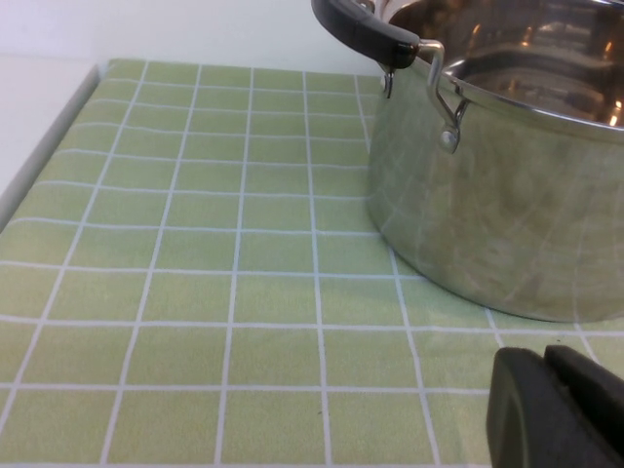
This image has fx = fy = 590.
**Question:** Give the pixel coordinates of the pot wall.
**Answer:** [497, 215]

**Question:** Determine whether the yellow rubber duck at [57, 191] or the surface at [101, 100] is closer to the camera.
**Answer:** Not in view.

